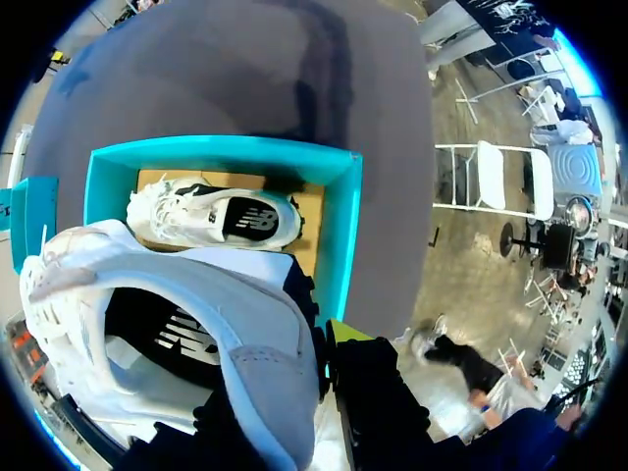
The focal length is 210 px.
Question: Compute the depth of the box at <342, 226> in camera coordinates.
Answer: 236 mm.

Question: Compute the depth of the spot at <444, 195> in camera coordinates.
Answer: 1245 mm.

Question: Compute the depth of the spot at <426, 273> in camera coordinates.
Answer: 1320 mm.

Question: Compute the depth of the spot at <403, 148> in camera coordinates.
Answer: 358 mm.

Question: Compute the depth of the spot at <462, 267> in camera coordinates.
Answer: 1391 mm.

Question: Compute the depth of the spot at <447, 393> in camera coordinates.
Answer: 1798 mm.

